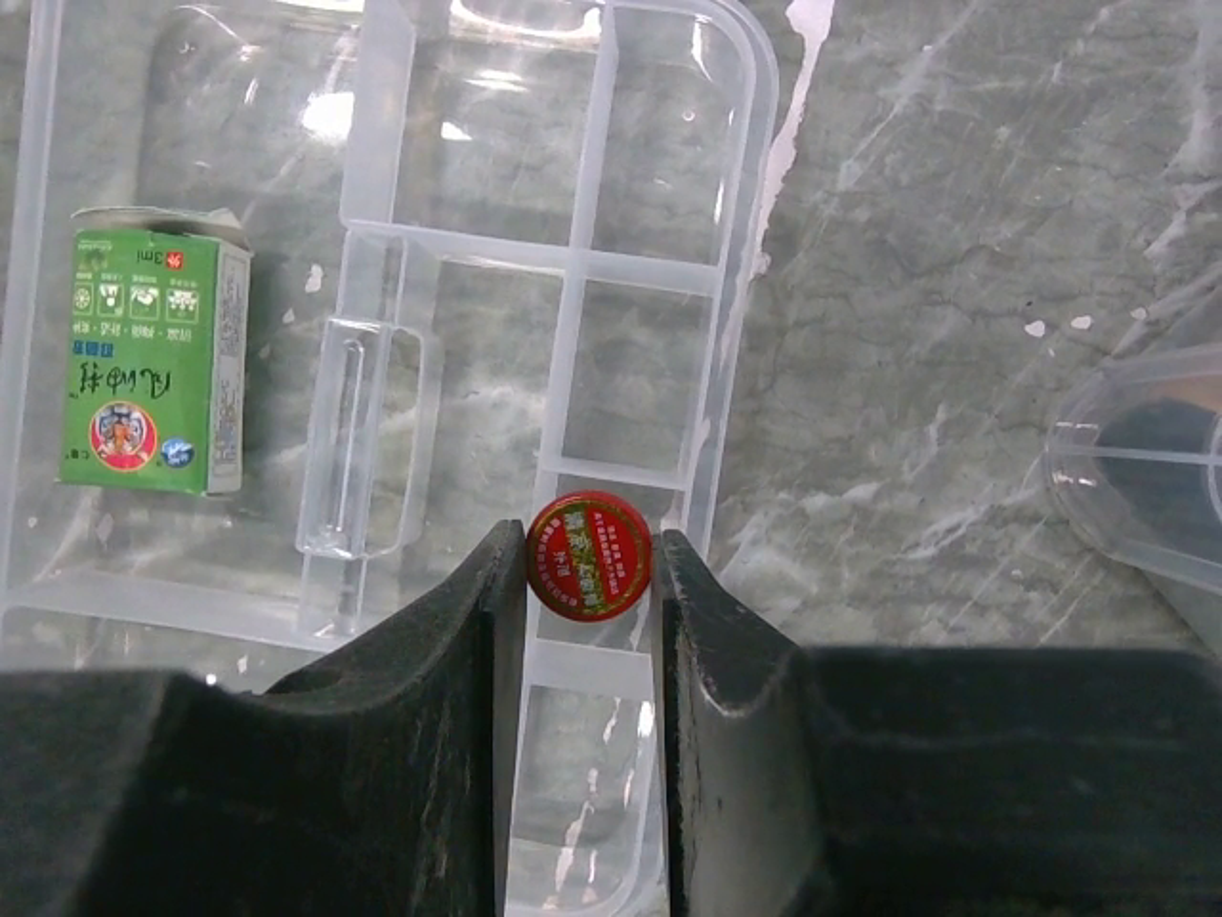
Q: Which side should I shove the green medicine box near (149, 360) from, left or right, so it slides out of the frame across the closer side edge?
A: right
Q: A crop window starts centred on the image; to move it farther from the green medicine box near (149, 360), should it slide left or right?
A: right
